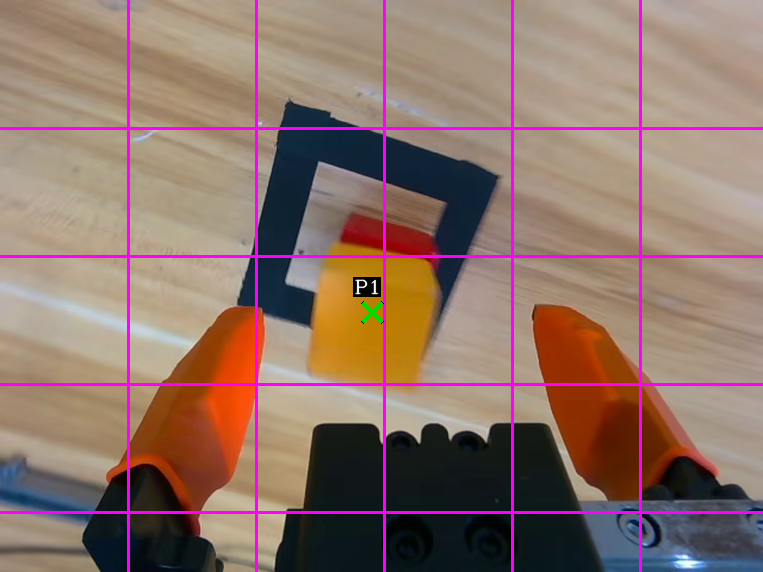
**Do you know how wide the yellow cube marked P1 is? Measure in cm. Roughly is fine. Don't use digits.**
Four centimetres.

